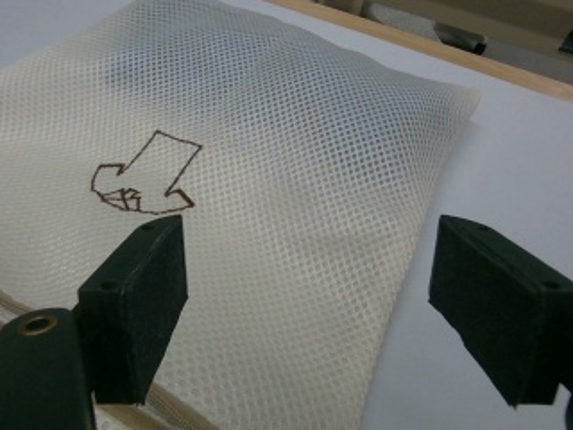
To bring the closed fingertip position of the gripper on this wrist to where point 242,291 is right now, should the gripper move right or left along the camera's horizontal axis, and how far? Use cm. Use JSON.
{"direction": "left", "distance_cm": 2.6}

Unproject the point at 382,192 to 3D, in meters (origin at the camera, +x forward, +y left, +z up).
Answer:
(0.210, -0.051, 0.012)

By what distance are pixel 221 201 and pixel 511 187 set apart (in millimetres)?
194

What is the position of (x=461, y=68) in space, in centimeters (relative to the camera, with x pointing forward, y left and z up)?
(38.1, -16.9, 14.2)

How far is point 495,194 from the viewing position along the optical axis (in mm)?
255

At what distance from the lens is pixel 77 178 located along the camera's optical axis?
0.679ft

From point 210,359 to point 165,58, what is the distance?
0.205m

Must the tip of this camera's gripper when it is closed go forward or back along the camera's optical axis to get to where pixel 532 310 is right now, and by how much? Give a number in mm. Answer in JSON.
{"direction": "back", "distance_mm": 43}

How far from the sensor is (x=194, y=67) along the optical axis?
0.258 meters

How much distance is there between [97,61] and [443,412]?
283 millimetres

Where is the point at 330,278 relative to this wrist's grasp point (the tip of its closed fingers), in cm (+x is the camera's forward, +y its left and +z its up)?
(7.2, -1.5, -2.4)

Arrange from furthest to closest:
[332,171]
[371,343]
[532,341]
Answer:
1. [332,171]
2. [371,343]
3. [532,341]

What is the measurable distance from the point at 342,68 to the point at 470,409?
204 millimetres

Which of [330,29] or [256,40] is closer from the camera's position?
[256,40]

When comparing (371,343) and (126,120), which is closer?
(371,343)

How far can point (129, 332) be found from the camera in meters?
0.068

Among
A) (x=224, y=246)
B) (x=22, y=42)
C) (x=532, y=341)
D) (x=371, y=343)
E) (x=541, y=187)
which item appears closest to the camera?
(x=532, y=341)

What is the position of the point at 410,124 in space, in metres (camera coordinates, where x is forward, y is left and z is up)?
(0.237, -0.075, 0.055)

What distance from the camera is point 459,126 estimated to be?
268 mm

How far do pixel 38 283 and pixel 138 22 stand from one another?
0.682 feet

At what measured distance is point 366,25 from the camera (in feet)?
1.549

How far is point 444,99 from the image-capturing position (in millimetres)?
266

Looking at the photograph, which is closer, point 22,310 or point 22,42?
point 22,310

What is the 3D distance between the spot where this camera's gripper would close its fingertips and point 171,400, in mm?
80

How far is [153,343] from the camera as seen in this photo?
0.078m

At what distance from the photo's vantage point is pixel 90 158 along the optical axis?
21.8 centimetres

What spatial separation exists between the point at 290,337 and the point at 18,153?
0.602 ft
